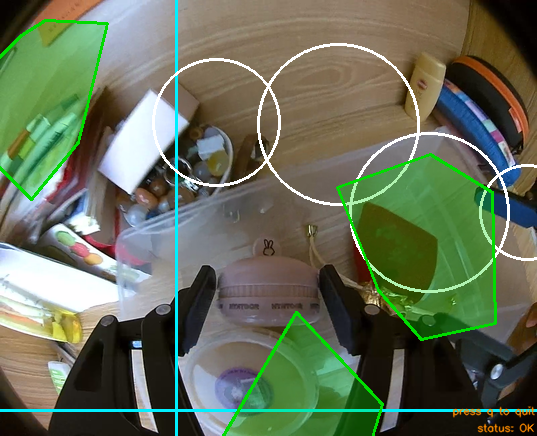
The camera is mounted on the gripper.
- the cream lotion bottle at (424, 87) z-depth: 6.7 in
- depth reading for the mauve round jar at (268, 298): 3.5 in
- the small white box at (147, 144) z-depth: 4.2 in
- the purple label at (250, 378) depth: 2.9 in
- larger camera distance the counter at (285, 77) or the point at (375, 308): the counter at (285, 77)
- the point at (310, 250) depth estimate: 6.4 in
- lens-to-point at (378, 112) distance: 9.0 in
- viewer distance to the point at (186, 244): 6.7 in
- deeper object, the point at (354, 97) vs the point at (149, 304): the point at (354, 97)
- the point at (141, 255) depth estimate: 4.8 in
